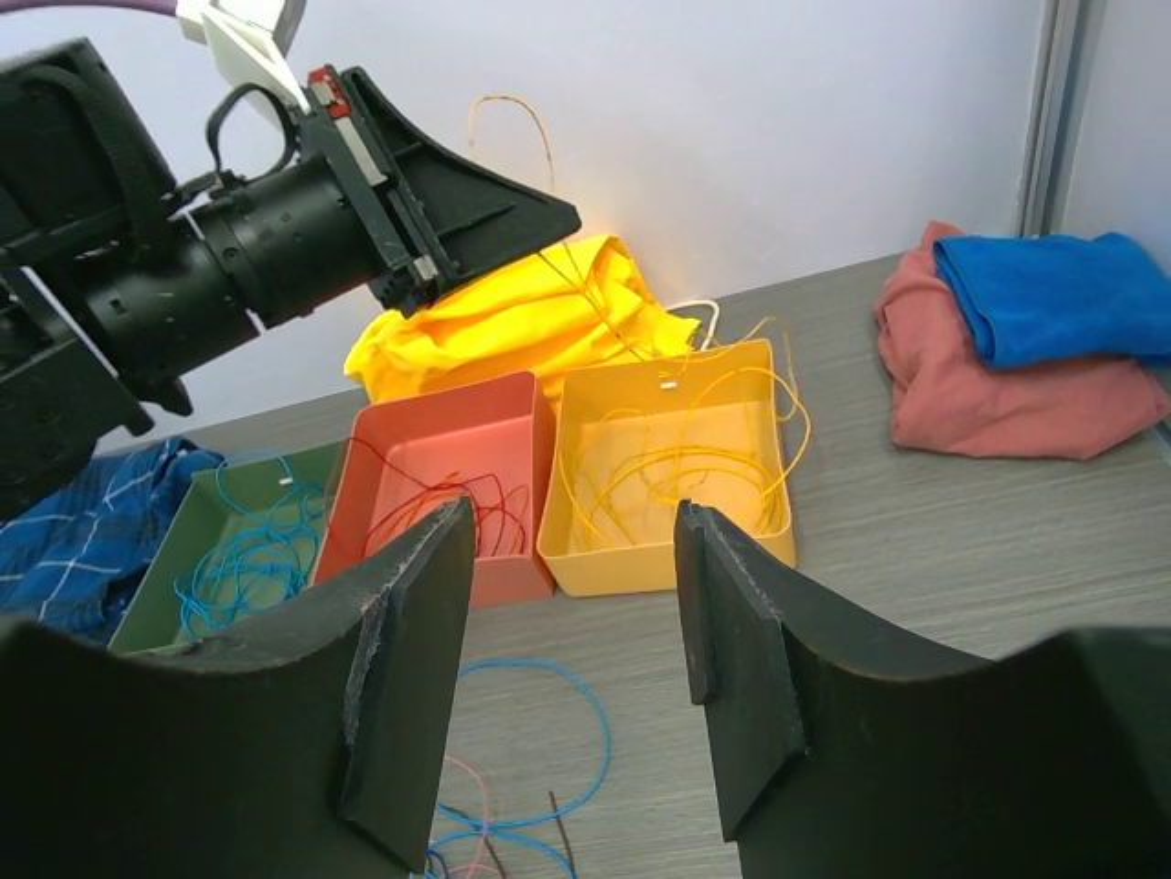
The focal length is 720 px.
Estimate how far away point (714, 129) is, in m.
0.646
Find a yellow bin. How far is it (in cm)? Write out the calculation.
Position in the image: (655, 434)
Endpoints: (551, 484), (781, 456)
Apparent size = sqrt((781 - 551)^2 + (484 - 456)^2) = 232 px
True size ≈ 19.2 cm
Depth = focal length * true size / apparent size = 720 * 19.2 / 232 = 59.6 cm
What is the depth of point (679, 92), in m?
0.623
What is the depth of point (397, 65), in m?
0.606
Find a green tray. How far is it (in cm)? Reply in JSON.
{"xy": [205, 522], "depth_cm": 70.8}
